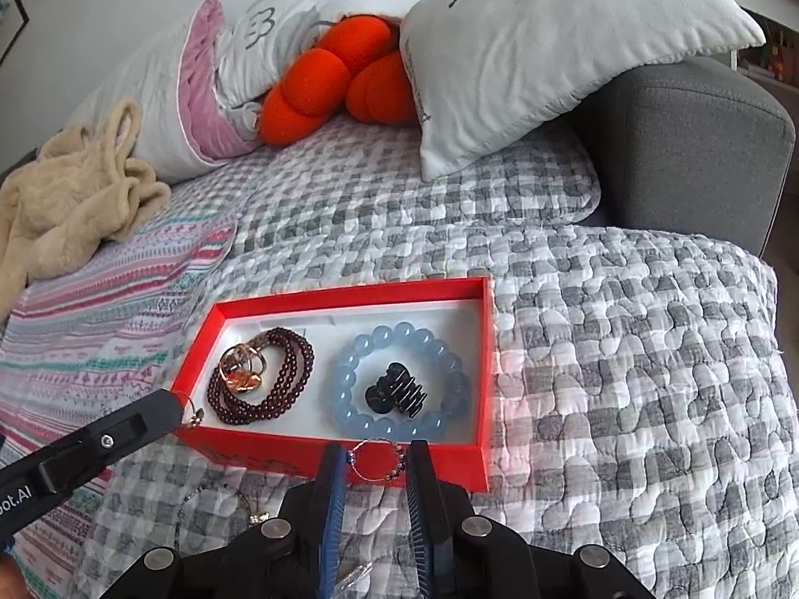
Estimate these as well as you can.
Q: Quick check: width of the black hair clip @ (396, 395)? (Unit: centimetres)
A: 2.4
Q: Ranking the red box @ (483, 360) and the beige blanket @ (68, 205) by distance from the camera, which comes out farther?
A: beige blanket
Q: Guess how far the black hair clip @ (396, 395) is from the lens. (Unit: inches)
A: 6.7
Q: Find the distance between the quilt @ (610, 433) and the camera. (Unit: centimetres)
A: 17.6
